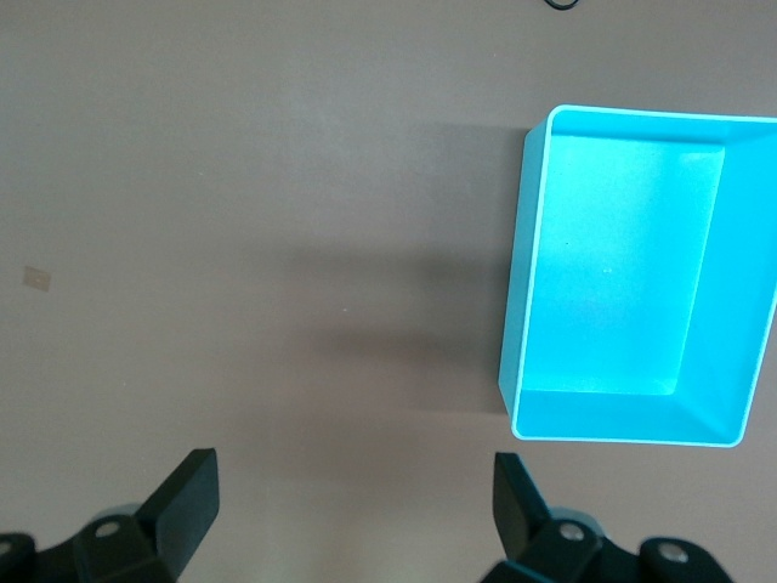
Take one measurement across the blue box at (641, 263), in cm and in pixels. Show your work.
True size ~ 31.9 cm
Edges: (630, 441), (652, 112)
Size in pixels = sqrt((652 - 630)**2 + (441 - 112)**2) = 330 px
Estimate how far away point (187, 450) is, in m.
0.58
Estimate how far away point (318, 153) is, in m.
0.51
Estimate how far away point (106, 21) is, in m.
0.48
